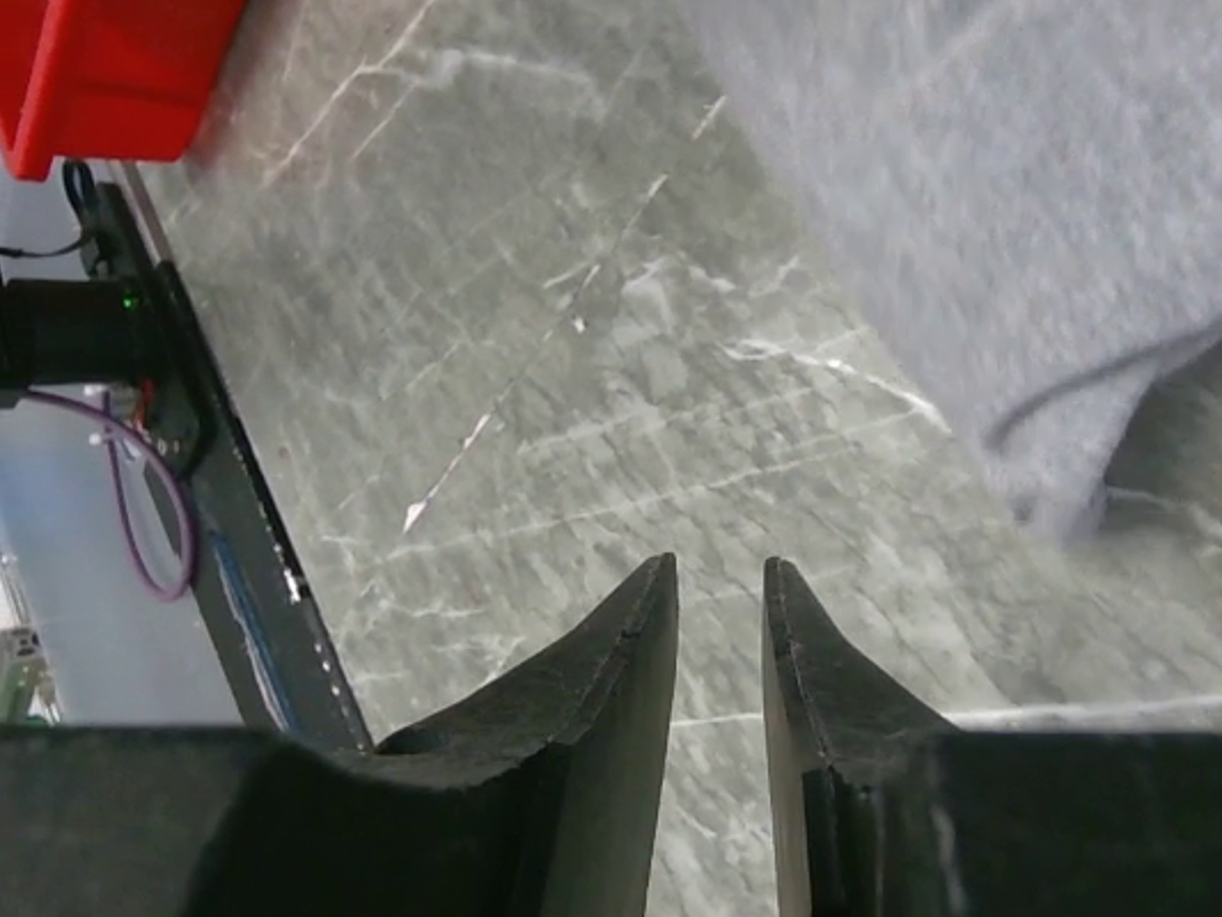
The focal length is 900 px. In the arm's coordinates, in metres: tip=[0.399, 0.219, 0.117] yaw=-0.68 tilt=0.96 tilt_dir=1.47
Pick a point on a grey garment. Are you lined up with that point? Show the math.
Grey garment: pixel (1064, 143)
Spot straight below the gripper: (975, 508)
Gap right in the image: about 0.023 m
Gap up in the image: about 0.083 m
Image right, in the arm's axes = (cos(yaw), sin(yaw)) = (cos(-0.68), sin(-0.68)) = (0.778, -0.629)
Image up, in the arm's axes = (-sin(yaw), cos(yaw)) = (0.629, 0.778)
Move = gap right * image right + gap up * image up = 0.023 * (0.778, -0.629) + 0.083 * (0.629, 0.778) = (0.070, 0.050) m
Target = tip + move = (0.399, 0.219) + (0.070, 0.050) = (0.469, 0.269) m
Length of the move = sqrt(0.070^2 + 0.050^2) = 0.086 m
Lined up (within 0.02 m)? 0.086 >= 0.02, so no
